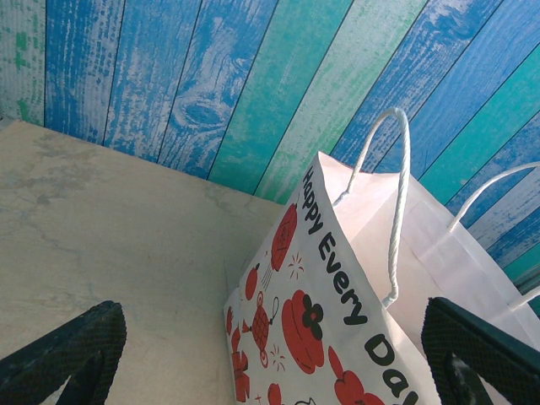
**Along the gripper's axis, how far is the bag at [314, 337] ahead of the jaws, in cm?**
8.5 centimeters

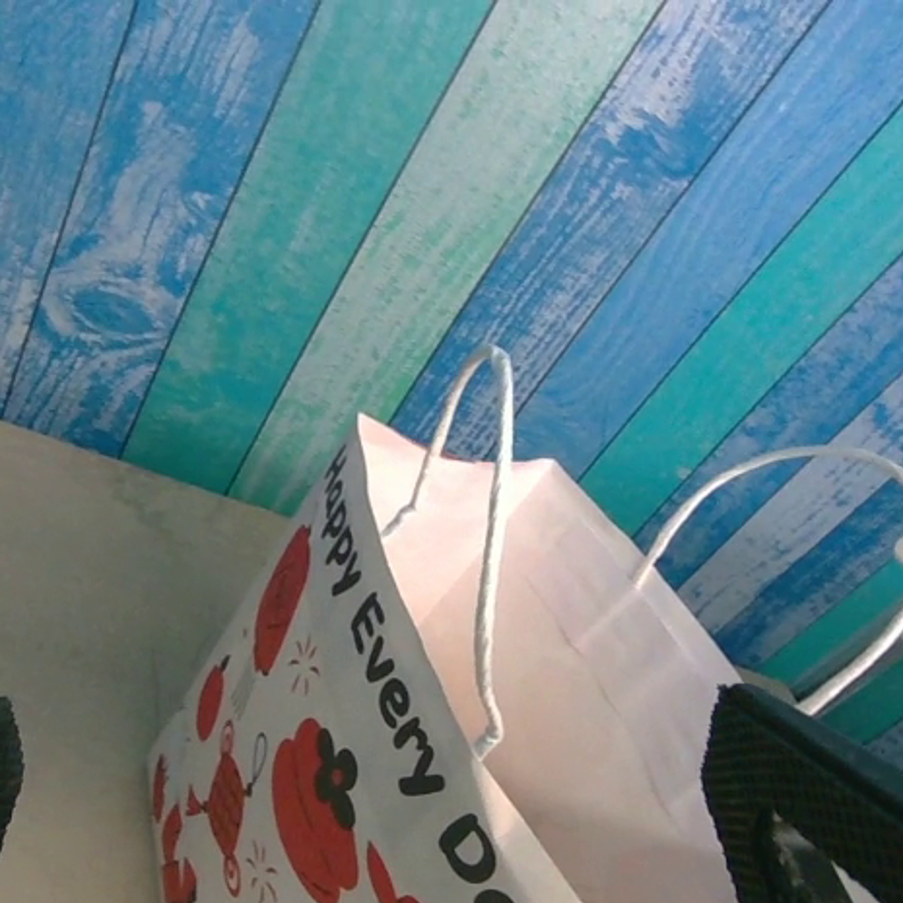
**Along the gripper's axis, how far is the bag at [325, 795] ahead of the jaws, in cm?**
9.6 centimeters

